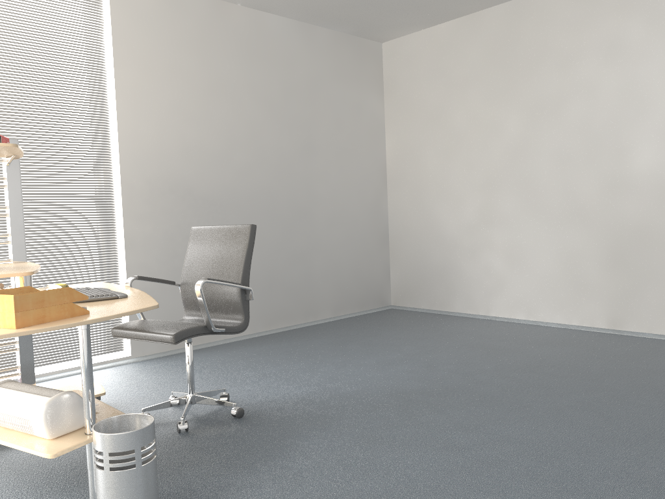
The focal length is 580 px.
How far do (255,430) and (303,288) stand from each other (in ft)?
9.28

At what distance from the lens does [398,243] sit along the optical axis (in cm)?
648

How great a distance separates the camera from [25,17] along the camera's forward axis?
4.02m

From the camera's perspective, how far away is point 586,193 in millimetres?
4932

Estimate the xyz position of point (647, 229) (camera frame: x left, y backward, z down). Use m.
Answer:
(-2.51, -4.60, -0.16)

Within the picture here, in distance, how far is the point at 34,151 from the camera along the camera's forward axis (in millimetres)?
4061

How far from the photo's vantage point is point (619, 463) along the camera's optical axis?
239 centimetres

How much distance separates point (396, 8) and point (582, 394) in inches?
150

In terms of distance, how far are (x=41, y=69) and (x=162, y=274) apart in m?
1.73

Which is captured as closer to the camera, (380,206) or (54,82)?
(54,82)

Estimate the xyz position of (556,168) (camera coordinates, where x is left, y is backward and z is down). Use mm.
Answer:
(-1988, -5103, -716)

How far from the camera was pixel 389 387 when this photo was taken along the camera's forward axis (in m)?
3.57

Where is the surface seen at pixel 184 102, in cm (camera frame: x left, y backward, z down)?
(123, -479, -122)

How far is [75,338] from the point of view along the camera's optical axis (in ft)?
14.0

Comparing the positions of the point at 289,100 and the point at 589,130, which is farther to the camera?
the point at 289,100

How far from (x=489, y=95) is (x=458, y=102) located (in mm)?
347

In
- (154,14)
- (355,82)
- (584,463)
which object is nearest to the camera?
(584,463)

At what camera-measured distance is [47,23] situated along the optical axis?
162 inches

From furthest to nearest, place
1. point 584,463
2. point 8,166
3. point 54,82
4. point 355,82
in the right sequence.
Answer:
1. point 355,82
2. point 54,82
3. point 8,166
4. point 584,463

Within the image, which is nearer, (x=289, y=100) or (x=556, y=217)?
(x=556, y=217)

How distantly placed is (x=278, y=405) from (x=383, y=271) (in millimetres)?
3387

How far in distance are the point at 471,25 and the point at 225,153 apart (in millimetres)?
2727

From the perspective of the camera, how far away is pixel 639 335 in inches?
184
